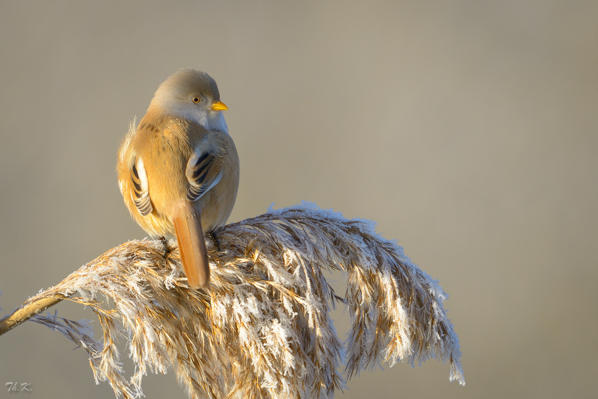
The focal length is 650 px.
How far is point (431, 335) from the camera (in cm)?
34.9
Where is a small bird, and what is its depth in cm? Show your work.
Position in the image: (181, 167)
Opposite edges: (181, 70), (192, 288)
Span in pixels = √((192 - 181)² + (288 - 70)²) = 218 px
Physical span ≈ 12.5 cm
Depth = focal length × physical span / span in pixels = 650 × 12.5 / 218 = 37.3 cm
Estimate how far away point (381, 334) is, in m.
0.350
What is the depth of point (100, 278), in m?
0.317
